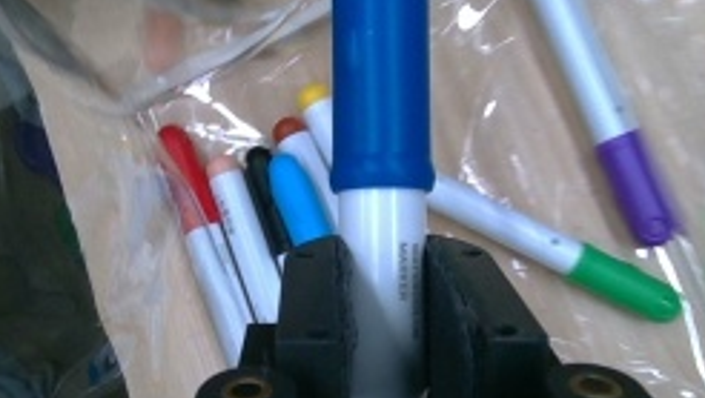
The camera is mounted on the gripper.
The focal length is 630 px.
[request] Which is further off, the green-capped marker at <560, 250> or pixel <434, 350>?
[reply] green-capped marker at <560, 250>
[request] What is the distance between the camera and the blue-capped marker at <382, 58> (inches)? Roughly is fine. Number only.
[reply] 4
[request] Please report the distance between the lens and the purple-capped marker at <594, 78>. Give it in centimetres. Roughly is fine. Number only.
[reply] 26
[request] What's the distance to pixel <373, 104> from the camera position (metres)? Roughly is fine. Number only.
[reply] 0.11
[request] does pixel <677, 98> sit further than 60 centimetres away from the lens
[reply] nope
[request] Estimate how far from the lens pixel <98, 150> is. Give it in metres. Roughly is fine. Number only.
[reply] 0.27
